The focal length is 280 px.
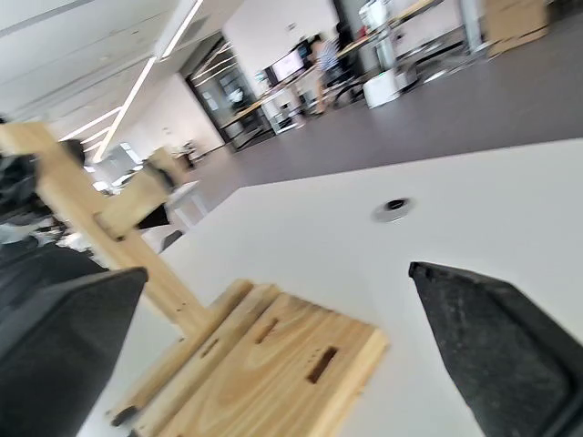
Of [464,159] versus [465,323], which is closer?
[465,323]

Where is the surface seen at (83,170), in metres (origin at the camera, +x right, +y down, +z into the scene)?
(-0.207, -0.074, 0.283)

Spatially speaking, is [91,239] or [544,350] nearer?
[544,350]

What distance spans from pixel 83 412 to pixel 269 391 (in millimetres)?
183

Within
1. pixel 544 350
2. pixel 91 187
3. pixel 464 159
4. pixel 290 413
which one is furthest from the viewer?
pixel 464 159

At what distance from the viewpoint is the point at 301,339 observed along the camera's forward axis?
25.4cm

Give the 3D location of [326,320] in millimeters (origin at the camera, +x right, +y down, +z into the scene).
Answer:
(38, 72, 257)

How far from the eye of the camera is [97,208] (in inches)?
10.98

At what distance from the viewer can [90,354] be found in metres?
0.069

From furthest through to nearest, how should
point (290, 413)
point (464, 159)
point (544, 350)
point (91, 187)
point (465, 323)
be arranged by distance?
1. point (464, 159)
2. point (91, 187)
3. point (290, 413)
4. point (465, 323)
5. point (544, 350)

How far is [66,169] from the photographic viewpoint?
26.8cm

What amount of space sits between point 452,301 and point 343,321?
0.179 m

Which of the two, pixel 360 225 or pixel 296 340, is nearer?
pixel 296 340

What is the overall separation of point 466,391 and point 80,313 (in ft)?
0.323

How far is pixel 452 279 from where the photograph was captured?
7.4cm

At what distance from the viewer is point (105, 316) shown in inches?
2.93

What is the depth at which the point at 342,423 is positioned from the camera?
0.684 ft

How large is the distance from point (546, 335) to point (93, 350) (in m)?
0.100

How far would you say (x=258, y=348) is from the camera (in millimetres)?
270

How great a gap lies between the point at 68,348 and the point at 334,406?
180mm

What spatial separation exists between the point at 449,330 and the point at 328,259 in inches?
12.37

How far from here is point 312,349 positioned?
23.8cm

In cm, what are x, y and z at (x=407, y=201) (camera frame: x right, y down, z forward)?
(17.4, -6.0, 39.6)
